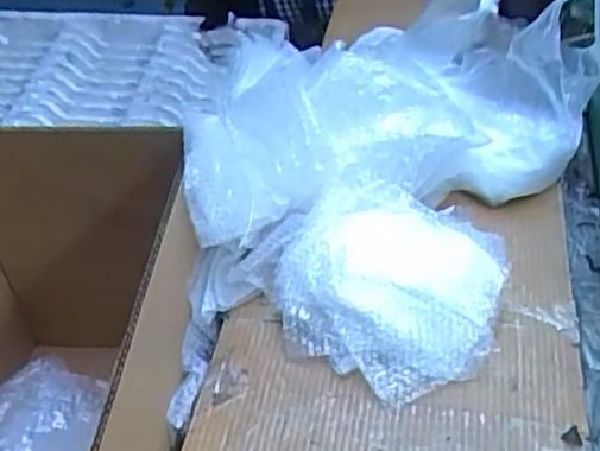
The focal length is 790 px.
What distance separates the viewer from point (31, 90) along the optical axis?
1166 millimetres

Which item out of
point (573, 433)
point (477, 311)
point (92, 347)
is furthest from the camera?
point (92, 347)

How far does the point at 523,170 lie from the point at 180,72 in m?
0.59

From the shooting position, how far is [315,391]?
67.6cm

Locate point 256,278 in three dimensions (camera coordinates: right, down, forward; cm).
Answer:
(-4.1, 5.0, 74.9)

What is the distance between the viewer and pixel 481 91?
810 mm

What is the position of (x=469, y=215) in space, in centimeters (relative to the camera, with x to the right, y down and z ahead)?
(16.4, -1.0, 75.6)

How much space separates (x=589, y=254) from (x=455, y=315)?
7.06 inches

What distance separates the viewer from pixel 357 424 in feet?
2.15

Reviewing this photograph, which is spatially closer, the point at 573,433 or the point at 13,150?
the point at 573,433

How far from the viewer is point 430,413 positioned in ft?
2.13

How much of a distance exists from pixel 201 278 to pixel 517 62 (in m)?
0.37

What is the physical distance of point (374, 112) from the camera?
764mm

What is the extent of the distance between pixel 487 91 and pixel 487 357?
11.28 inches

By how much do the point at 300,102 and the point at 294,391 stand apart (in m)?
0.27

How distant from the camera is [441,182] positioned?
0.76 meters

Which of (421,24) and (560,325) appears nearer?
(560,325)

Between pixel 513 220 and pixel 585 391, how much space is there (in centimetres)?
19.6

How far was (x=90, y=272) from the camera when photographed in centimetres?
89.8

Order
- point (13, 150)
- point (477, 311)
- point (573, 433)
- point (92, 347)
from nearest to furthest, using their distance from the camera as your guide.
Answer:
point (573, 433) < point (477, 311) < point (13, 150) < point (92, 347)

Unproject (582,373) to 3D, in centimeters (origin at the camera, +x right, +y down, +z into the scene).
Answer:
(24.0, 12.5, 66.3)

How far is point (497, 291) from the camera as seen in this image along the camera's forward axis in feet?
2.25

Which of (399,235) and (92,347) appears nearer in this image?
(399,235)
